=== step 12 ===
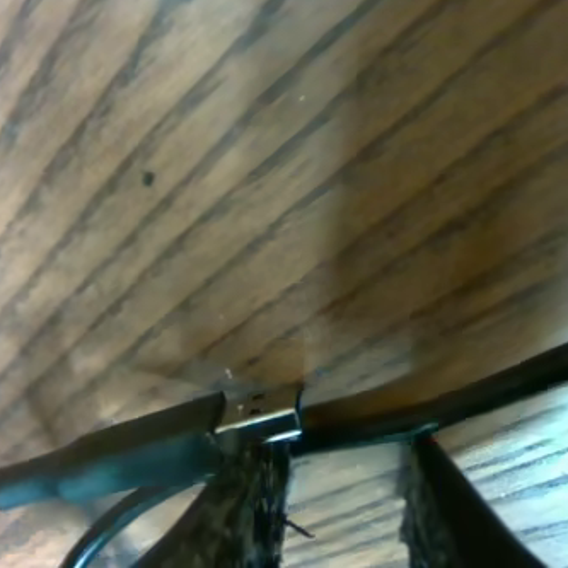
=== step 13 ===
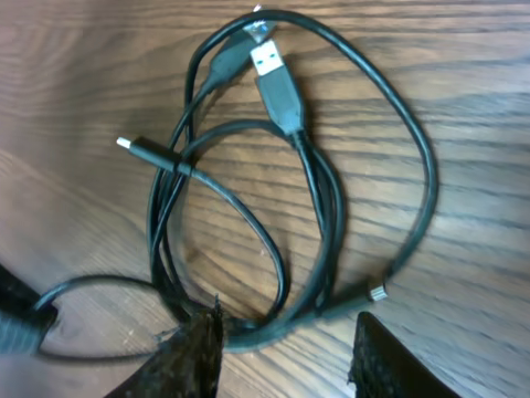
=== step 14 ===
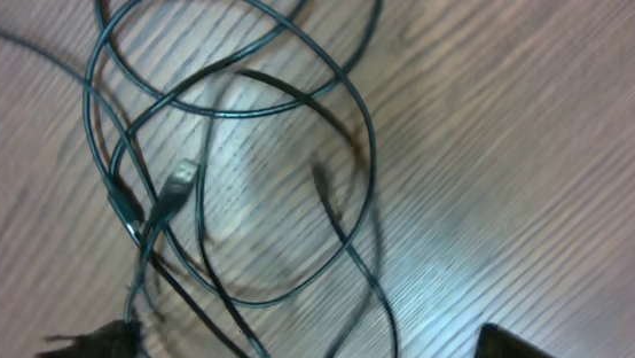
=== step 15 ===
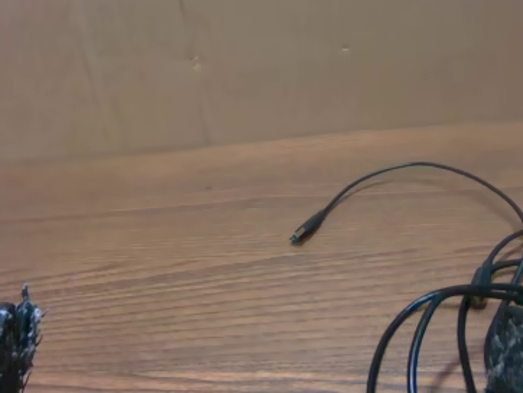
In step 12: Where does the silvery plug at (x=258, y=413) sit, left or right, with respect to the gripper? left
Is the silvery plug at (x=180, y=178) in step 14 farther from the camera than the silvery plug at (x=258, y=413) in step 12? Yes.
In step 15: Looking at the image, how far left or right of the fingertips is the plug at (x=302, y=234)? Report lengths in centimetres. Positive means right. 3.1
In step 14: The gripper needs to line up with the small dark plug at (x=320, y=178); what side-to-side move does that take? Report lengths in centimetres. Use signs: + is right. 0.5
